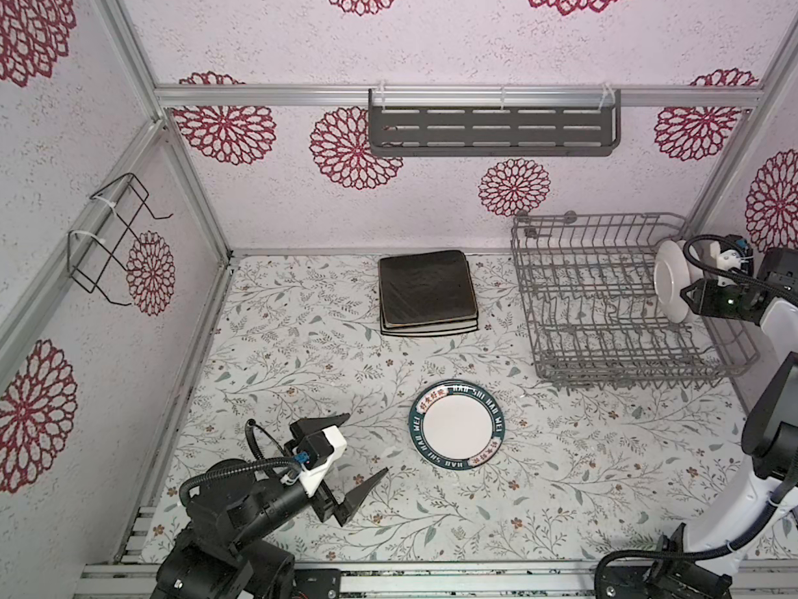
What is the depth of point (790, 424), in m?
0.51
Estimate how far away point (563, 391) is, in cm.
96.1
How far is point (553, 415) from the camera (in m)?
0.95
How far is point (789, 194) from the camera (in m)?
0.92
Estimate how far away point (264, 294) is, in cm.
115.6
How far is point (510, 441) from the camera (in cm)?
91.5
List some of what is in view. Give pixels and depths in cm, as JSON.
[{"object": "grey wire dish rack", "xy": [588, 283], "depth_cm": 118.0}]
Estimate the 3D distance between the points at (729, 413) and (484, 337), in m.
0.51
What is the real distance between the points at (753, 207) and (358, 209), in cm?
87.4
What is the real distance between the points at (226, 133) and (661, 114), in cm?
91.3
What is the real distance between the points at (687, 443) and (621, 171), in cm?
60.3
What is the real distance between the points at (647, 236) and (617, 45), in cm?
52.0
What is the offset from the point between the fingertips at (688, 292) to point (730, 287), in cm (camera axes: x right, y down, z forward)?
1.1, -0.9, -11.7
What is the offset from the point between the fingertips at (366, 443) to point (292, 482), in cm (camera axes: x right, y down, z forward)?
-7.3, 1.4, -10.9
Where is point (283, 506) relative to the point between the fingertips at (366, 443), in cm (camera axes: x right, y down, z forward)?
-8.7, 4.8, -9.4
